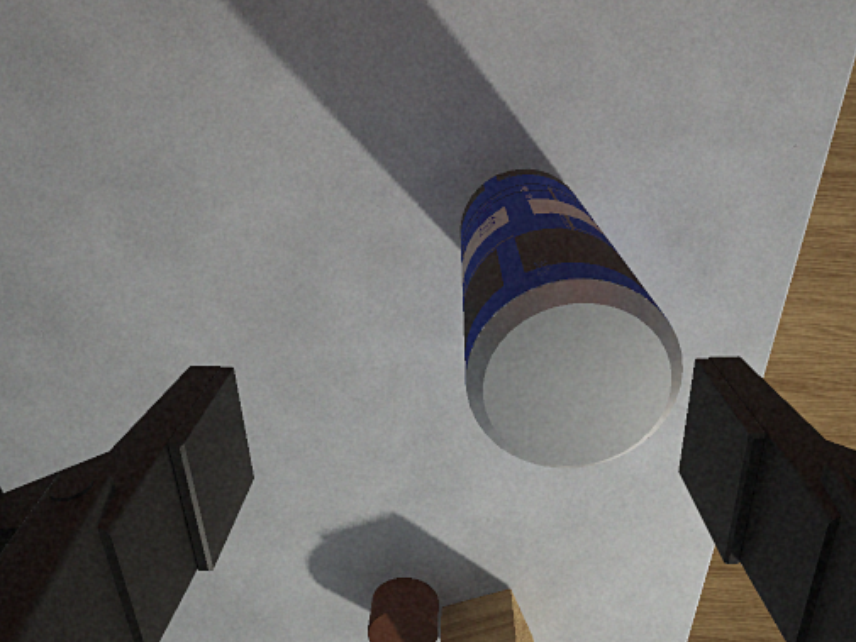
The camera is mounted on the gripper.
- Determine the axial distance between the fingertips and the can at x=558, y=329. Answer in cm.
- 4 cm ahead.
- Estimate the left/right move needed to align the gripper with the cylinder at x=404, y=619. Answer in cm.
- 3 cm to the left, roughly.
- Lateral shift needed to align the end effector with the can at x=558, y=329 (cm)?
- Roughly 2 cm to the right.
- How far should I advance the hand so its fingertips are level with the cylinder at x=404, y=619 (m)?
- 0.15 m in the pointing direction.
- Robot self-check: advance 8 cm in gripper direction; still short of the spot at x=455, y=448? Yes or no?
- yes
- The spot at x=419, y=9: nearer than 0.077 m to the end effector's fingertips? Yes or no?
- no
